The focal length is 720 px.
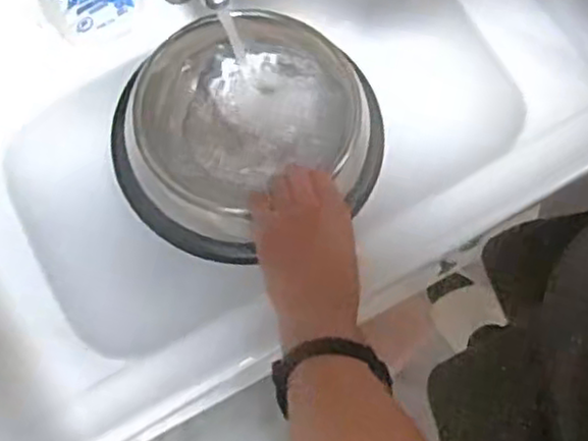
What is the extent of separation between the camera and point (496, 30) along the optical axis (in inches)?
31.45

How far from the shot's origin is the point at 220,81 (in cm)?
74.2

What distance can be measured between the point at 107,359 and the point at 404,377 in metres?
0.85

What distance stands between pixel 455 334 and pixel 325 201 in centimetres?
92.0

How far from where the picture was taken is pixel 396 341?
1454 millimetres

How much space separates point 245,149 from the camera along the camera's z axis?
2.367 ft

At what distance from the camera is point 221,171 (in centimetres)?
70.9

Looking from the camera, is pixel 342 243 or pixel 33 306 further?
pixel 33 306

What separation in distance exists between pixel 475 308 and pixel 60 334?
935mm

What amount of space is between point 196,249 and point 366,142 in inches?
7.80

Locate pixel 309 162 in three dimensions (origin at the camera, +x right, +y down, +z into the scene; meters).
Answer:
(0.015, -0.058, 0.711)

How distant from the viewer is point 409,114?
79.9 centimetres

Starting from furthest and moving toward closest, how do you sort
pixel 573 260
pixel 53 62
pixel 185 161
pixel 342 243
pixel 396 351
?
pixel 396 351, pixel 53 62, pixel 185 161, pixel 342 243, pixel 573 260

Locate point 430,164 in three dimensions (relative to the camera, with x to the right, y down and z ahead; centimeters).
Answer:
(14.5, -6.1, 77.1)

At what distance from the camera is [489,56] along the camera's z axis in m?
0.80

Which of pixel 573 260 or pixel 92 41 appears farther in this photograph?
pixel 92 41

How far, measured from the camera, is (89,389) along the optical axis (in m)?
0.70

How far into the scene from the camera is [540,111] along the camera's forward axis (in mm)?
782

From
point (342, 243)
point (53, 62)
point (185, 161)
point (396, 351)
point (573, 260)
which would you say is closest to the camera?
point (573, 260)

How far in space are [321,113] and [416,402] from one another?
83.4cm

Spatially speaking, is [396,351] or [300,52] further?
[396,351]

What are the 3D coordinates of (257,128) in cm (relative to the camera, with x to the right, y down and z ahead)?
(-3.7, -9.3, 72.0)

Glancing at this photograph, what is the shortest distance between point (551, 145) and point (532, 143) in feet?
0.06
